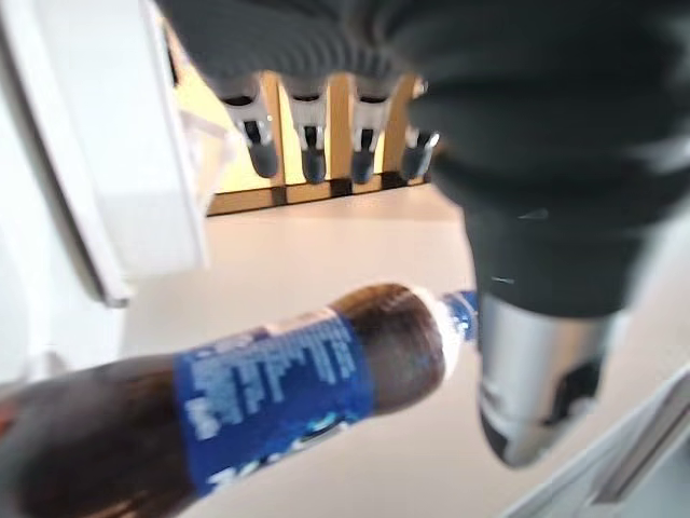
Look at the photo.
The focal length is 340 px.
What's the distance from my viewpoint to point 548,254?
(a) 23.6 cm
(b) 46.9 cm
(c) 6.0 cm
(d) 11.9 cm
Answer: (c)
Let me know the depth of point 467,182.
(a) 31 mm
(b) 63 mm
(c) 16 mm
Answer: (b)
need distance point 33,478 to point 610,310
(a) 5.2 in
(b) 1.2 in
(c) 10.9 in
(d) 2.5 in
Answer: (a)
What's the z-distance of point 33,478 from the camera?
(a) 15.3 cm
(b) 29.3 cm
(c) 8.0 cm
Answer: (c)
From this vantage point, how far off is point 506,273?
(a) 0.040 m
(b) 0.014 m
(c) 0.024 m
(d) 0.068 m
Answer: (d)
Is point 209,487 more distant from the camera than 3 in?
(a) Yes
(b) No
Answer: (a)
